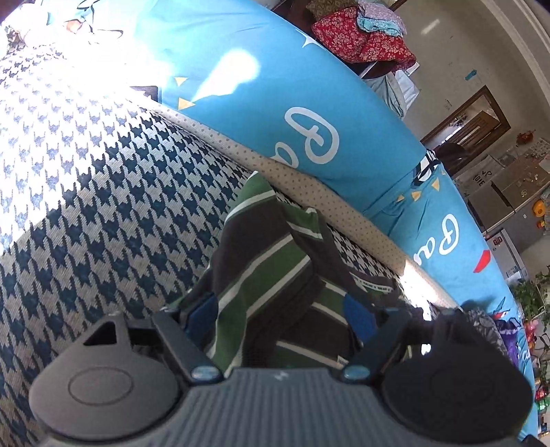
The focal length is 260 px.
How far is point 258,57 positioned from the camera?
0.257 m

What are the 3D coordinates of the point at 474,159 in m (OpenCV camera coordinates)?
(2.846, -1.147, 2.840)

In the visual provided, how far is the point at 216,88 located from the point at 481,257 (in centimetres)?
60.4

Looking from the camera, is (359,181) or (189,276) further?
(359,181)

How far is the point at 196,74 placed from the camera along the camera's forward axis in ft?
0.833

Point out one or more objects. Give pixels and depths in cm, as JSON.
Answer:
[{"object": "striped T-shirt", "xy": [261, 260], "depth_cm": 22.3}]

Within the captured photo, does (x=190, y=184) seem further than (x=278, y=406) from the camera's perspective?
Yes

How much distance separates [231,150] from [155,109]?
0.370 ft

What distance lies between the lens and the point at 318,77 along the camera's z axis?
0.277 metres

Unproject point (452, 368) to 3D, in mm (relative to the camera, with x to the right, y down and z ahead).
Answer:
(47, 36, 52)

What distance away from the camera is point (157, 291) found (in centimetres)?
17.7

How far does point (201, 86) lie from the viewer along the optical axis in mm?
261

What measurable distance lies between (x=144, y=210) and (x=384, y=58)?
3.581 ft

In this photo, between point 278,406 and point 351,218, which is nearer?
point 278,406

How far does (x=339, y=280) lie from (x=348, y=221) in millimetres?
103

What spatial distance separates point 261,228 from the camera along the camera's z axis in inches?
9.25

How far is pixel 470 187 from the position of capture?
2.359 meters

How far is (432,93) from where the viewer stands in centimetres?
290.7
